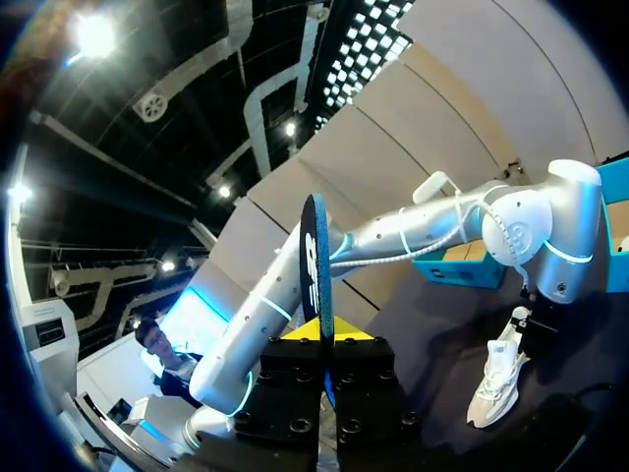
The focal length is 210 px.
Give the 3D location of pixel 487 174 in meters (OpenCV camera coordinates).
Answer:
(1.872, -0.791, 1.807)

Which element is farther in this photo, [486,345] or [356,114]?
[356,114]

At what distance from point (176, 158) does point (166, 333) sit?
4.19 meters

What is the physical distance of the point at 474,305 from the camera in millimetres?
537

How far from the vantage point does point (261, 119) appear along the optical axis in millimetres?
4755

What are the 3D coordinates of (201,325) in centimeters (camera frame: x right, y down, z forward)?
(-121.7, 80.8, 160.1)

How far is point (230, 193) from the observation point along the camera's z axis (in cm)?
575.3

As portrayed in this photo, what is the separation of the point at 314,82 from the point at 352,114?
13.529 feet

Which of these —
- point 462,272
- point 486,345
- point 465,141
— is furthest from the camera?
point 465,141

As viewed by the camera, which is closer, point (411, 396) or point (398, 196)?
point (411, 396)

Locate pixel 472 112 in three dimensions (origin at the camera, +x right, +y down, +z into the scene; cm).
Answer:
(161.2, -145.1, 156.1)

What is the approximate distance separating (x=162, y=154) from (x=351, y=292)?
4764 millimetres

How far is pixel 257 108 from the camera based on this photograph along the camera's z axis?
14.024 feet

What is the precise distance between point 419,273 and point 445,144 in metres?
1.68

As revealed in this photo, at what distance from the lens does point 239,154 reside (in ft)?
17.12

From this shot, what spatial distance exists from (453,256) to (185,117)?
4887mm

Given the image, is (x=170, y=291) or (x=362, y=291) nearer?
(x=362, y=291)

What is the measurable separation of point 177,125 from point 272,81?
95.30 inches

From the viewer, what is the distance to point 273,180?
5.754ft

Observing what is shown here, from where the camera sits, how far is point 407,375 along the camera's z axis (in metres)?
0.56

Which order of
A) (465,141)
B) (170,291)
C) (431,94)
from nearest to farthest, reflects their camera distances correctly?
(431,94) → (465,141) → (170,291)

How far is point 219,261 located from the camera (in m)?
1.85

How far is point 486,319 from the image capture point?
0.46 m
